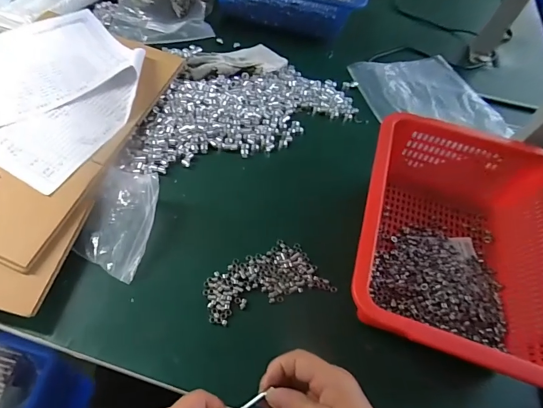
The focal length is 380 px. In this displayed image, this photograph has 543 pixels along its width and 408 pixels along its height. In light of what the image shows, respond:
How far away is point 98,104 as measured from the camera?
0.536m

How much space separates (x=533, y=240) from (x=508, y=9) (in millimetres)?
565

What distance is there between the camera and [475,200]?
619 mm

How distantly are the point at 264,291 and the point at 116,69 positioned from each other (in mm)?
409

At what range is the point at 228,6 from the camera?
2.593 ft

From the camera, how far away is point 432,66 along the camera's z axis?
0.801 metres

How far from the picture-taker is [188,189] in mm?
542

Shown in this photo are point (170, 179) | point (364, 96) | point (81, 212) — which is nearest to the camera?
point (81, 212)

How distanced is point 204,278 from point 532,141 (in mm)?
514

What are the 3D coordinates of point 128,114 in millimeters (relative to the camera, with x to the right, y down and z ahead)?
(-215, -134, 535)

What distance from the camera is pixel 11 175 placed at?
44.5 cm

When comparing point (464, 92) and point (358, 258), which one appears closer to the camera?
point (358, 258)

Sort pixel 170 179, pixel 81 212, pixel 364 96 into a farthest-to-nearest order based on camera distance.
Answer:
pixel 364 96
pixel 170 179
pixel 81 212

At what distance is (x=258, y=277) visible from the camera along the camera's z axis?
1.556ft

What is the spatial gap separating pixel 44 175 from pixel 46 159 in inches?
1.08

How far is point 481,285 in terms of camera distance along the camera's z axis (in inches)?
20.34

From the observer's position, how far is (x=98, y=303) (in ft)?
1.384

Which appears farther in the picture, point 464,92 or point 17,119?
point 464,92

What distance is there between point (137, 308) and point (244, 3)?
2.115 ft

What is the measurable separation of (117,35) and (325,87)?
0.399 meters

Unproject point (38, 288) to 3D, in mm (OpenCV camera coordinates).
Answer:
(-265, 96, 391)

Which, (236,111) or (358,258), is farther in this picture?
(236,111)

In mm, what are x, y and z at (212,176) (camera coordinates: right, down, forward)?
(-92, -41, 562)
